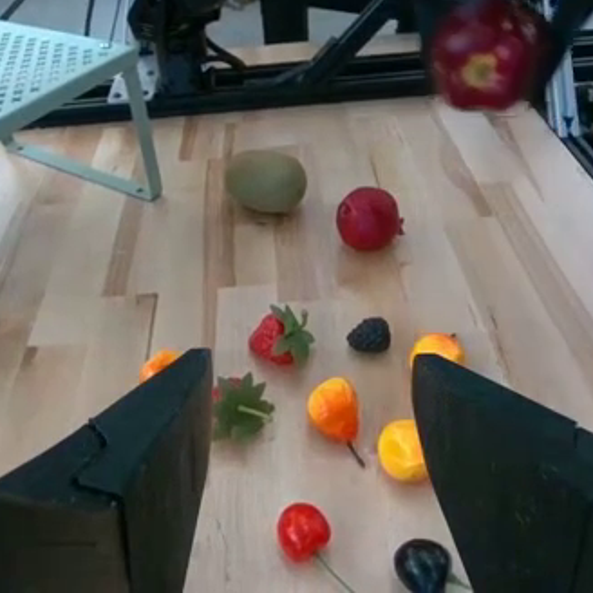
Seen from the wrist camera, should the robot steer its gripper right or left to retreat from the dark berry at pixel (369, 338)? left
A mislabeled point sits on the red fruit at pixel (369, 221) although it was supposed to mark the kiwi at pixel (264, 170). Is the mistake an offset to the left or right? right
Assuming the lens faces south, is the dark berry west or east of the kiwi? west
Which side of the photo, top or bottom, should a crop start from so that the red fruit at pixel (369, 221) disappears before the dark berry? top
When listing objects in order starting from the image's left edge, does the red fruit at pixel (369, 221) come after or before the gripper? after
